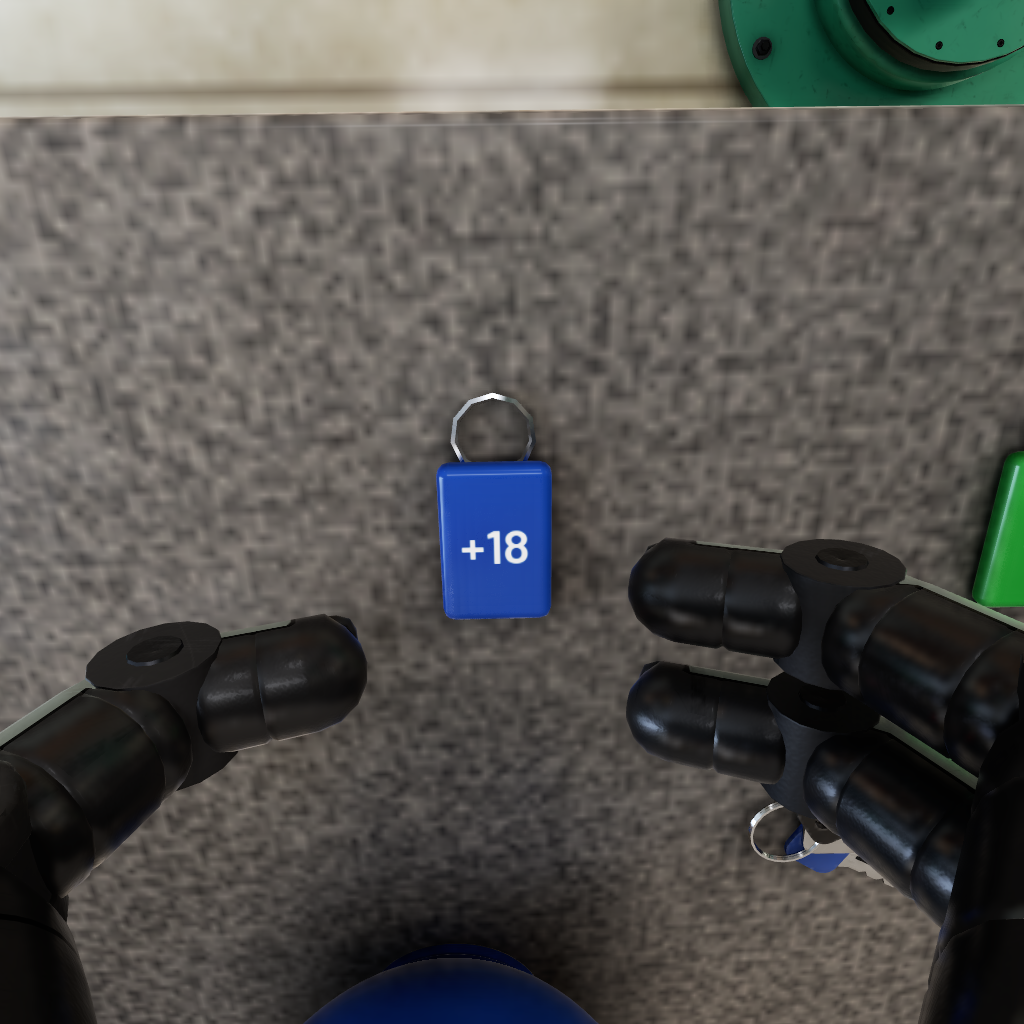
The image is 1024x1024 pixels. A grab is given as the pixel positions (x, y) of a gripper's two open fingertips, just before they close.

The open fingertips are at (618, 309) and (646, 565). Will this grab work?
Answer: No

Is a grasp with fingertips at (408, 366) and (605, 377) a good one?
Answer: No

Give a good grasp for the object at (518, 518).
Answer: [[402, 537], [586, 535]]

